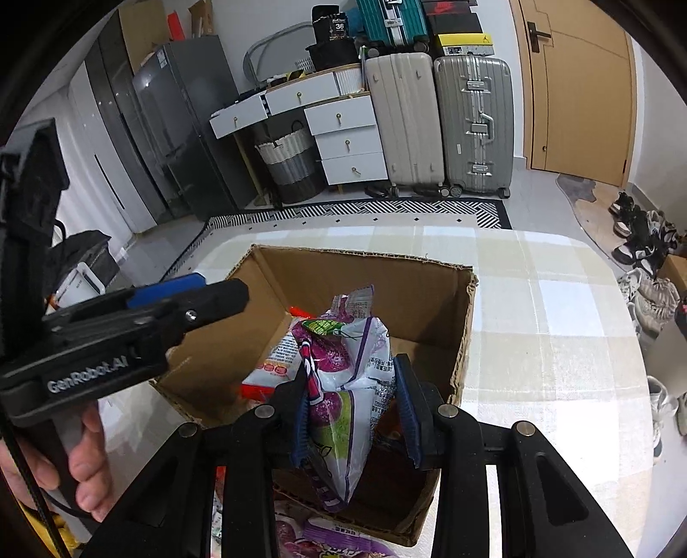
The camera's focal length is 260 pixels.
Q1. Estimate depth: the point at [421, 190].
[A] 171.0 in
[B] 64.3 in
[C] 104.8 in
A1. B

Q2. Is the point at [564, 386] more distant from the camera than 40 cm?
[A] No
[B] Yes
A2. A

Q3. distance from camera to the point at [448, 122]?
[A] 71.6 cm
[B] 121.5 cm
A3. B

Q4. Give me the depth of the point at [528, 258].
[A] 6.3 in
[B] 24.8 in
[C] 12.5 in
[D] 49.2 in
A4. C

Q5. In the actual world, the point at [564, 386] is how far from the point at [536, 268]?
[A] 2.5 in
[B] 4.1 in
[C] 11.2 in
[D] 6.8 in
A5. D

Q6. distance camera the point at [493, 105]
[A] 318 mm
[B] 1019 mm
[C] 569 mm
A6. B

